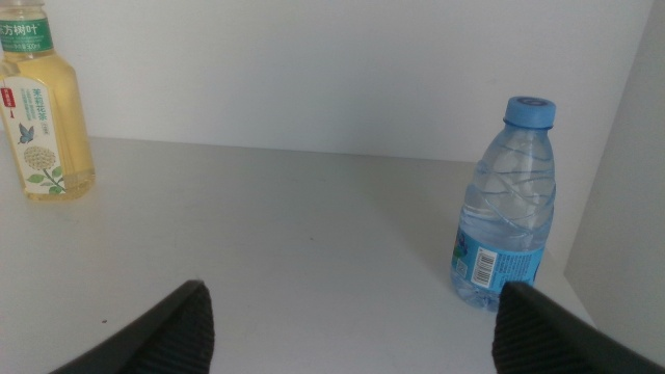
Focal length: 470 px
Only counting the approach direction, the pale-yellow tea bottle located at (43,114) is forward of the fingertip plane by 33 centimeters.
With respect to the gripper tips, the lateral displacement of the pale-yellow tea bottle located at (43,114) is 28 centimeters left.
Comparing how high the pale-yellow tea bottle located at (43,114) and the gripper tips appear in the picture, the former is higher.
